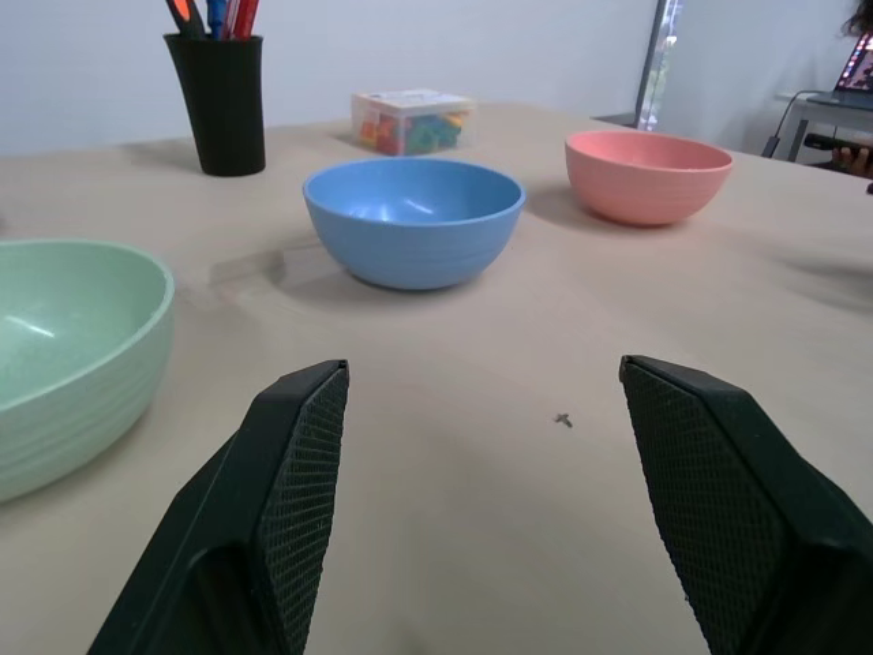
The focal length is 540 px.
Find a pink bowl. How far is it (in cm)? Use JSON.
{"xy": [637, 178], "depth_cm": 38.6}
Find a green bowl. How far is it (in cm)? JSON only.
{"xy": [86, 306], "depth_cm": 23.7}
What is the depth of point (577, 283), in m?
0.341
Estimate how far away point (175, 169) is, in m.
0.540
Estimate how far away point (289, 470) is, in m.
0.068
